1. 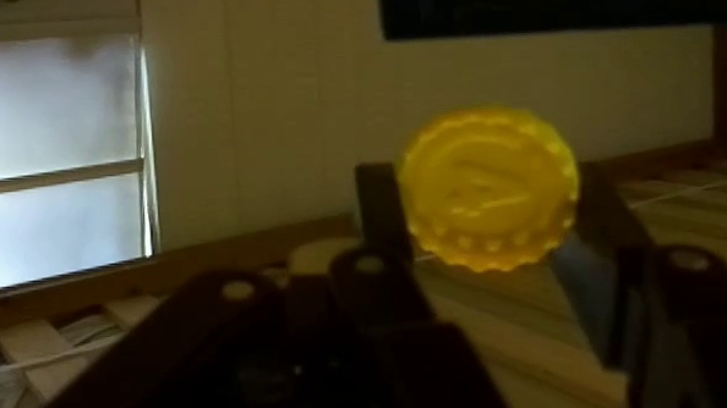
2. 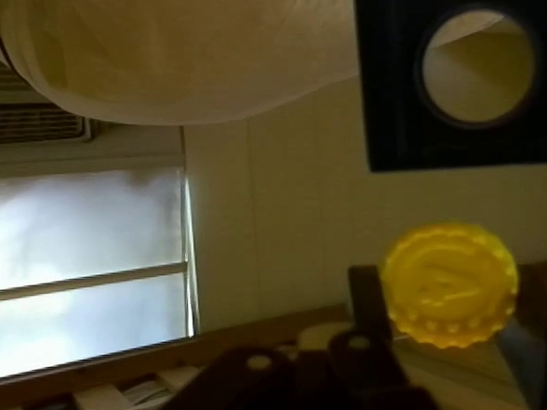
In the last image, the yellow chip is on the right.
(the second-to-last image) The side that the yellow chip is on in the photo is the right.
